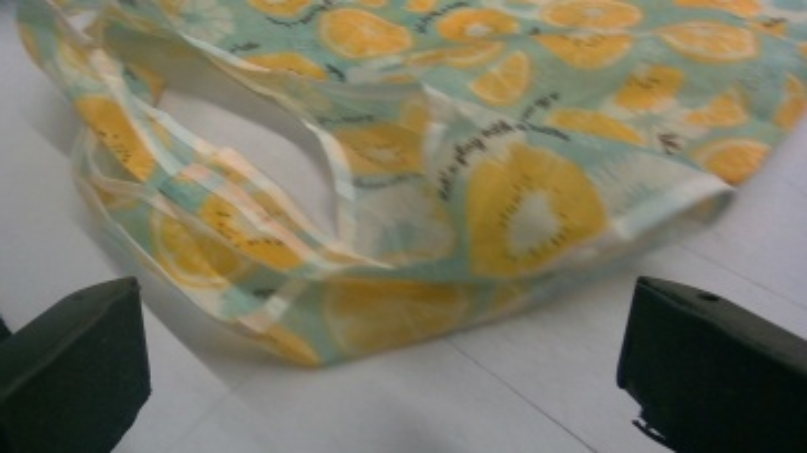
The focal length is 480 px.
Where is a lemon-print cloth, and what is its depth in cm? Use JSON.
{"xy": [545, 131], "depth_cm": 15.1}
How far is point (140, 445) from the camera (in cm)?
15.5
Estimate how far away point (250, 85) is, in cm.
24.4
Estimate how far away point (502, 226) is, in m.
0.141
